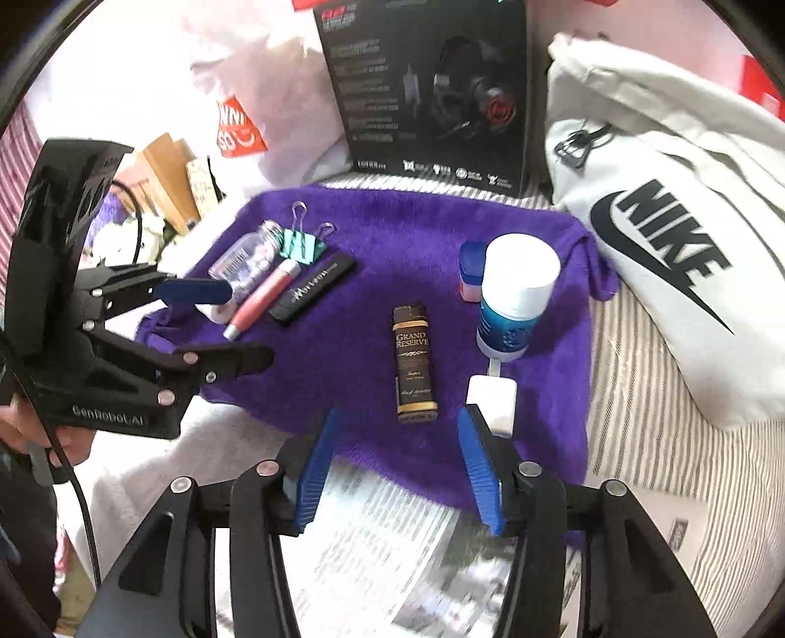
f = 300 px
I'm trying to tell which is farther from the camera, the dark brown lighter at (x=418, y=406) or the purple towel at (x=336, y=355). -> purple towel
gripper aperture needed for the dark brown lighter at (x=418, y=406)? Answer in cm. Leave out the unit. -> 2.0
